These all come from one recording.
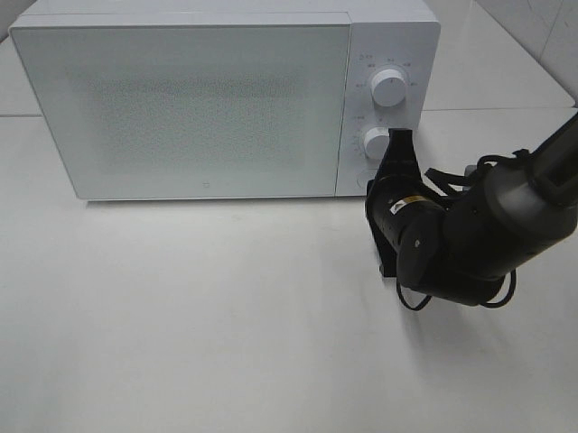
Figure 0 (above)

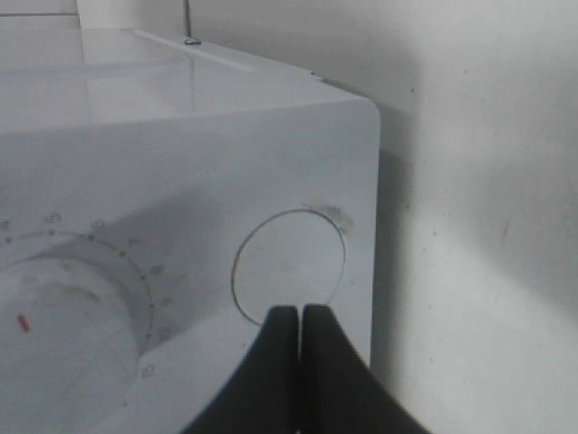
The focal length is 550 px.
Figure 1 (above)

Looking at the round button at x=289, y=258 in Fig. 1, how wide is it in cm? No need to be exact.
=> 3 centimeters
